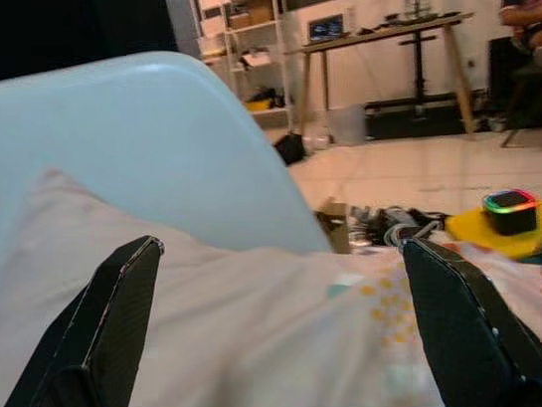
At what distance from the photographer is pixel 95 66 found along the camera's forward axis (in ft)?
1.199

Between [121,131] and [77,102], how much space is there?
4.5 cm

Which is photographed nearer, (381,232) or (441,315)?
(441,315)

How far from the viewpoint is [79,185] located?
334 millimetres

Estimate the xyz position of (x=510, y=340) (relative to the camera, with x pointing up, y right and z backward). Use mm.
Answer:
(-25, 43, -75)

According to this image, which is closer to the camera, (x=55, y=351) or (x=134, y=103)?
(x=55, y=351)

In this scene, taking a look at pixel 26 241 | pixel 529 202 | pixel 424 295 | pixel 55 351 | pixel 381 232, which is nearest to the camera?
pixel 55 351

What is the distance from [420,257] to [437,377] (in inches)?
1.13

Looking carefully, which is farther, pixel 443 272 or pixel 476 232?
pixel 476 232

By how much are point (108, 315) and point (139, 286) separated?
0.018 meters

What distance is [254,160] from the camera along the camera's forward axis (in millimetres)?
386

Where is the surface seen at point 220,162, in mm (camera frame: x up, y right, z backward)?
(38, -48, -382)

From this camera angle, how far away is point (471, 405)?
3.20 inches

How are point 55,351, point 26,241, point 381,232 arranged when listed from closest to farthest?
point 55,351 < point 26,241 < point 381,232

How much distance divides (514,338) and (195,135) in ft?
1.114

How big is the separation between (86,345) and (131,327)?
0.058 ft

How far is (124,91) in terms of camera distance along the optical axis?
1.214 ft

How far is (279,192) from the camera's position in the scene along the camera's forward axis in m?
0.385

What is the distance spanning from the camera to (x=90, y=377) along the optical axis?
2.73 inches

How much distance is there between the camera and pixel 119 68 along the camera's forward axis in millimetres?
372

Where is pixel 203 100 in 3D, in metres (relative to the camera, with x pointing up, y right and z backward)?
(0.099, -0.065, -0.389)

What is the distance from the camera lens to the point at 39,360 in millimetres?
70
